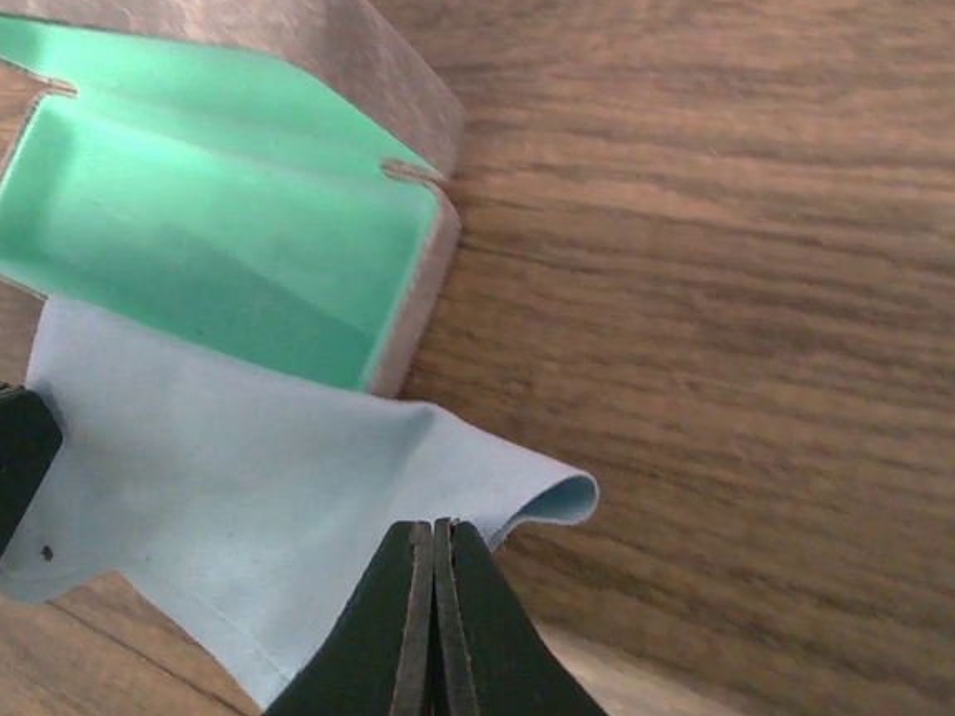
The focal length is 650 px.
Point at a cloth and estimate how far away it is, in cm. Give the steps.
Location: (242, 488)
Opposite edges: (240, 681), (325, 386)
Size in pixels = √((325 − 240)² + (681 − 386)²) = 307 px
True size ≈ 6.8 cm
Depth = focal length × true size / size in pixels = 650 × 6.8 / 307 = 14.4 cm
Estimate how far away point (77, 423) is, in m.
0.143
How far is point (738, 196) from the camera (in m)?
0.140
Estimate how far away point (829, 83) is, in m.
0.137
